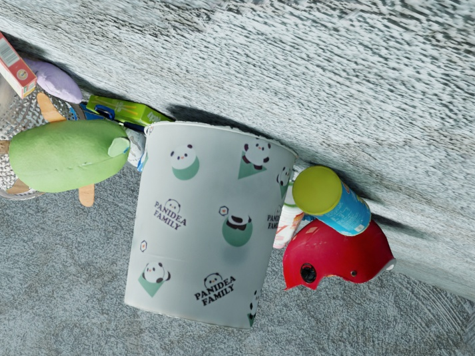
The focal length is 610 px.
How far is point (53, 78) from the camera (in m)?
0.88
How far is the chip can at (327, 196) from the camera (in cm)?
94.7
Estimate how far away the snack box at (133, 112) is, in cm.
100.7
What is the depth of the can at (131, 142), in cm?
116.3
